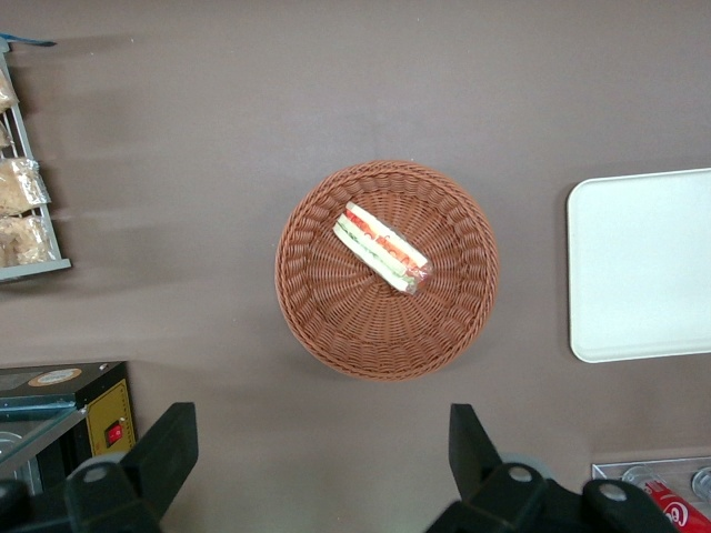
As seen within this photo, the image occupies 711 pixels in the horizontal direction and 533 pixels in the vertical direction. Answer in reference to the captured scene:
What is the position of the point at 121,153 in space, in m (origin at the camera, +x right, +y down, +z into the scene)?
(-0.332, -0.166, 0.600)

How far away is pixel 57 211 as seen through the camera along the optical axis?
0.612 m

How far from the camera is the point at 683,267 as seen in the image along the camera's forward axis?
24.07 inches

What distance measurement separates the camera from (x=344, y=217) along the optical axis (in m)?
0.572

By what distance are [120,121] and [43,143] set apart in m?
0.114

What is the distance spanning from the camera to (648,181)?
0.596m

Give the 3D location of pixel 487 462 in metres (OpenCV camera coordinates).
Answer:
(0.034, 0.050, 0.113)

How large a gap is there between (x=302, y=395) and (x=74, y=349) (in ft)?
1.140

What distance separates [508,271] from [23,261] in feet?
2.183

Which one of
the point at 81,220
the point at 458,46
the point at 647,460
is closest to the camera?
the point at 458,46

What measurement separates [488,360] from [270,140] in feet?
1.460

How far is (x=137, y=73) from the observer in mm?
585

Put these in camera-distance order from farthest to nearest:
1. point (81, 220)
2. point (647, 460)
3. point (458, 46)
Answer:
point (647, 460)
point (81, 220)
point (458, 46)

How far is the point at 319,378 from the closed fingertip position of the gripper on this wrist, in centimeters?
49.3

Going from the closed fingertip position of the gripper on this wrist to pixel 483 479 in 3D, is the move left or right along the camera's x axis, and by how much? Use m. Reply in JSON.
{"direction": "right", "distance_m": 0.045}

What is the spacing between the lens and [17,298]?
0.630 meters

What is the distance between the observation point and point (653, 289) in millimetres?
617

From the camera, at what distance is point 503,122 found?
1.932ft

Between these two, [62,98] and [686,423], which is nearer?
[62,98]

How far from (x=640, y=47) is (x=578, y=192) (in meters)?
0.205

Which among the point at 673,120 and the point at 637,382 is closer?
the point at 673,120

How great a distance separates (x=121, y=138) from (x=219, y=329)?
301mm

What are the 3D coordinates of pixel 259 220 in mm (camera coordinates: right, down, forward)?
(-141, -74, 611)

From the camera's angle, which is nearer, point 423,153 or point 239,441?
point 423,153

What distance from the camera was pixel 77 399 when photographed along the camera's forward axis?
20.65 inches

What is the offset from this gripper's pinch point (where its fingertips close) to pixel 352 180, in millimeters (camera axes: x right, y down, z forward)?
(5, -170, 387)

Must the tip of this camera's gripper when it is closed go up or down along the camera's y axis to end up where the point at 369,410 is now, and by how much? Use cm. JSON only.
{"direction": "down", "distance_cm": 15.6}
